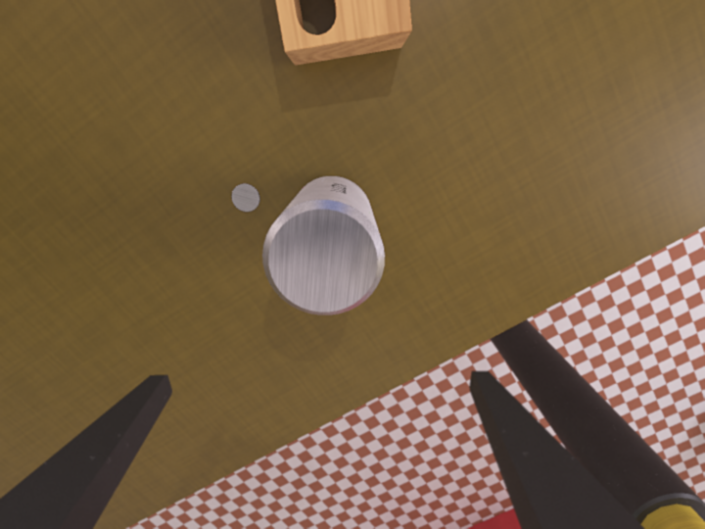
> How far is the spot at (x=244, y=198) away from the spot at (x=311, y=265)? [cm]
13.8
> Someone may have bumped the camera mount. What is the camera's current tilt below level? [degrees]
71
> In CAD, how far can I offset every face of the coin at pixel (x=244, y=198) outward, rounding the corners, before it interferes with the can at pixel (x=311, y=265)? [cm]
2.8
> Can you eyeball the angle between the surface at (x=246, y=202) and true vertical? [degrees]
90
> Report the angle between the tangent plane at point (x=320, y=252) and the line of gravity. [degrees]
90
